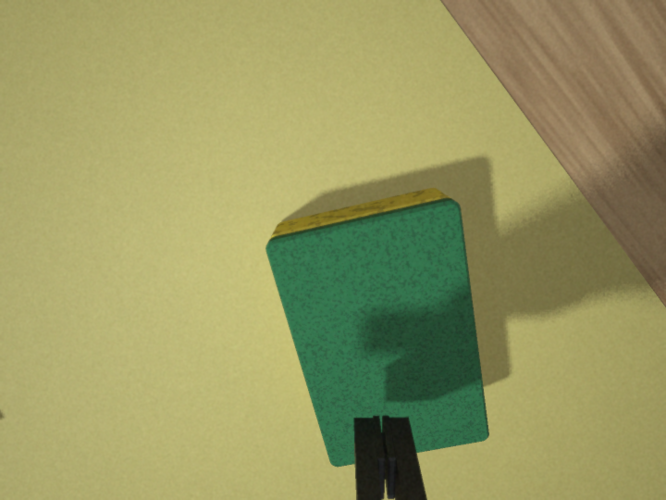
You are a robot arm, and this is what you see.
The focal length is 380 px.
Q: Tell me if pixel (633, 381) is beyond 8.5 cm from the camera.
A: Yes
Q: Can you measure the sponge at (384, 318) to pixel (515, 67), in cm? Roughly is fine. Number only.
A: 9
Q: Depth reading at pixel (249, 283), in cm? Roughly is fine. Number only.
A: 14
Q: between the sponge at (384, 318) and pixel (231, 381) which is further from camera
A: pixel (231, 381)
Q: Let me check the distance from pixel (249, 283) to pixel (633, 381). [cm] Roughly is fine. Number only.
A: 16
